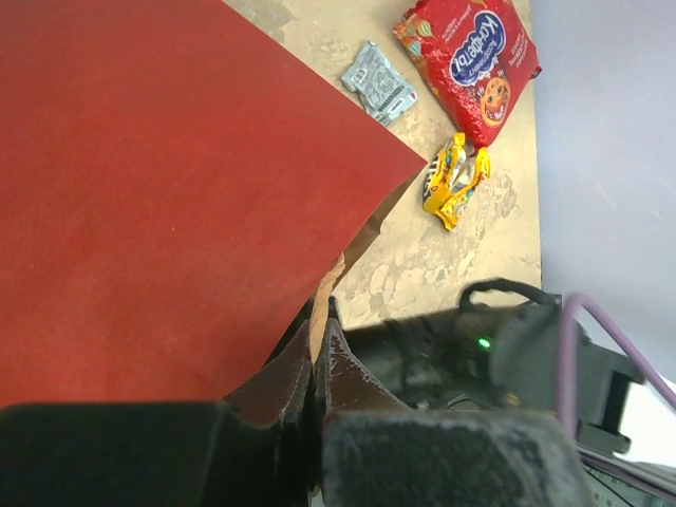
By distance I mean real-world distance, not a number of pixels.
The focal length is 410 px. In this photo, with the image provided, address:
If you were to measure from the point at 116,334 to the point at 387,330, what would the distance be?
155 mm

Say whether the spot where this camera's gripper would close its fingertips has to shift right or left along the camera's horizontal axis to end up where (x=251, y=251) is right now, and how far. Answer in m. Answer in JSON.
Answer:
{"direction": "left", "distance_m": 0.033}

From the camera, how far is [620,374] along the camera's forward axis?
0.864 ft

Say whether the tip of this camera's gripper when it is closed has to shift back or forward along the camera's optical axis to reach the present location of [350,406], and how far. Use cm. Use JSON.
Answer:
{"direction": "back", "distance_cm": 11.5}

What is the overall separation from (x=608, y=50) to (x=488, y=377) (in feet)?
2.370

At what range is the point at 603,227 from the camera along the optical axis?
720mm

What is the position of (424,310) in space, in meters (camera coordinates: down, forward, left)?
(0.078, 0.607, -0.119)

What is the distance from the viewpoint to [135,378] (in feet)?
0.531

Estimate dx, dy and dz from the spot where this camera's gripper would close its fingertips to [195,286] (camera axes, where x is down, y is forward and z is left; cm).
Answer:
(-1.2, 2.9, 5.5)

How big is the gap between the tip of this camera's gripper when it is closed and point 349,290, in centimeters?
37.8

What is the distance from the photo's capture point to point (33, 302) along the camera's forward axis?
0.165 metres

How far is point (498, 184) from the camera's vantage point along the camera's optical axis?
0.687m

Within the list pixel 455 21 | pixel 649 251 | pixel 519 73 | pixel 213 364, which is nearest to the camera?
pixel 213 364

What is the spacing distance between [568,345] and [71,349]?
0.715 feet

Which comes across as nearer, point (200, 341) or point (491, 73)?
point (200, 341)

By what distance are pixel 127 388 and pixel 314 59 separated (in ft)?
1.385

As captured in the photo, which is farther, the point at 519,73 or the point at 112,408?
the point at 519,73

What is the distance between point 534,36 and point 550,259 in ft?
1.381

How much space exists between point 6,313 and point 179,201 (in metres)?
0.080

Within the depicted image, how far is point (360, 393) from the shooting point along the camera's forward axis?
81mm

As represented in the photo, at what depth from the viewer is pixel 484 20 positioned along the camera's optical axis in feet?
1.840

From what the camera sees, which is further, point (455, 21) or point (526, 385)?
point (455, 21)

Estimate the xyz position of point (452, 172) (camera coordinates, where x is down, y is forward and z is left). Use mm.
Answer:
(-115, 556, -148)

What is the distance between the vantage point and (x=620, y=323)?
2.385 feet

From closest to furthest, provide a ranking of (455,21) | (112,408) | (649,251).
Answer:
(112,408) < (455,21) < (649,251)

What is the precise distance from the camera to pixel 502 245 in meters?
0.706

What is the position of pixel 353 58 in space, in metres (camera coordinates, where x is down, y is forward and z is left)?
(-0.245, 0.504, -0.012)
